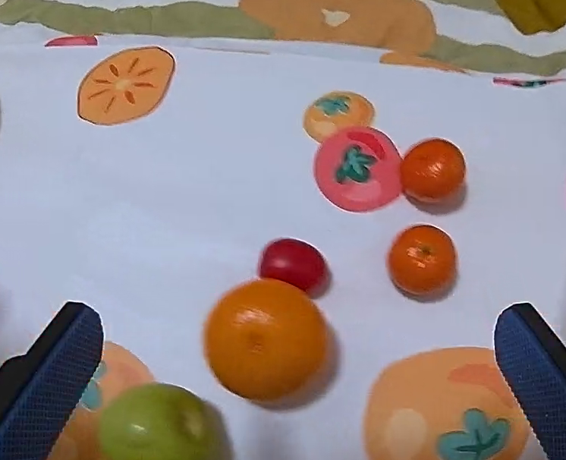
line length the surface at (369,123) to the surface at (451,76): 8 centimetres.
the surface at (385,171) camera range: 28 centimetres.
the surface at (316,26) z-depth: 59 centimetres.
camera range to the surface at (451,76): 32 centimetres.
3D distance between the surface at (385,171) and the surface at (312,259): 8 centimetres.
